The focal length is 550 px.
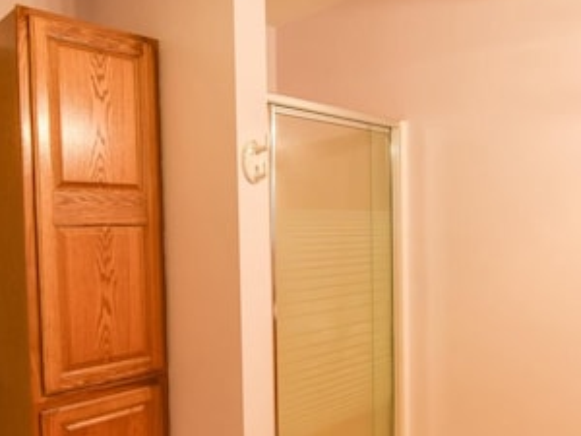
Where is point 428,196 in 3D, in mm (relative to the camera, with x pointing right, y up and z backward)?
(601, 87, -2310)

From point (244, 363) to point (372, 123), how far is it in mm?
1143

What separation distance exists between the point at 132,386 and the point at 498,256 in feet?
4.72

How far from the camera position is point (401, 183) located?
237 centimetres

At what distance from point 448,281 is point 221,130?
114cm

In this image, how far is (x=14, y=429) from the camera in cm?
187

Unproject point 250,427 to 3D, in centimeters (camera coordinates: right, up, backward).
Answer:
(-12, -66, -169)

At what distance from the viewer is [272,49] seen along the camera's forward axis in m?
3.07

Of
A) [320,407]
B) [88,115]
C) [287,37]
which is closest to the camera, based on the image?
[88,115]

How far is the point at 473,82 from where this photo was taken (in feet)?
7.08

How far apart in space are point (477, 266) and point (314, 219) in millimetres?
684

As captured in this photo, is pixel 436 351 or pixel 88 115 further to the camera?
pixel 436 351

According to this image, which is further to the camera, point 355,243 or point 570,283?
point 355,243

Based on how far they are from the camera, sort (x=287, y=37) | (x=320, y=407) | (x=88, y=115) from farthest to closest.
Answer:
(x=287, y=37) → (x=320, y=407) → (x=88, y=115)

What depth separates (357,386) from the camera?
7.55 ft

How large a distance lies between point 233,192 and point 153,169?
16.1 inches

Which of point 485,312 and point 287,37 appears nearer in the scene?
point 485,312

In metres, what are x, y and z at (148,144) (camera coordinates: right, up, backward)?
(-0.48, 0.25, -1.95)

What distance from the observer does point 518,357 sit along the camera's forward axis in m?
2.01

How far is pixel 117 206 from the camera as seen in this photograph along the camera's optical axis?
1.87 metres

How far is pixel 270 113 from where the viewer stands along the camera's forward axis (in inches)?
75.2

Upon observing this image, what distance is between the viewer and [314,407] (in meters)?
2.14

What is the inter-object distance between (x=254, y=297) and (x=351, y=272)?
0.67 m
